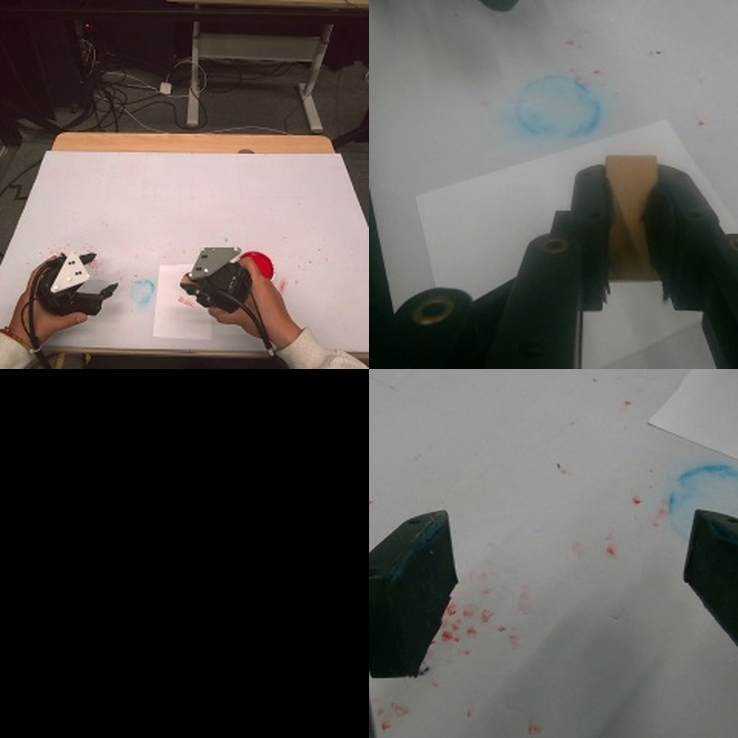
The scene depth at the tan wooden stamp block @ (629, 220) is 9.1 cm.
Of the pair the white paper sheet @ (500, 223) and the spot at pixel (409, 19), the one farther out is the spot at pixel (409, 19).
Measured from the camera, the spot at pixel (480, 334) is 6.4 cm away.
The real-world distance between the tan wooden stamp block @ (629, 220) and the spot at pixel (522, 69) is approximately 14.9 cm.
The distance between the lens and the spot at pixel (423, 133) is 19.3 cm.
Of the spot at pixel (612, 48) and the spot at pixel (604, 223), nearest the camera position is the spot at pixel (604, 223).
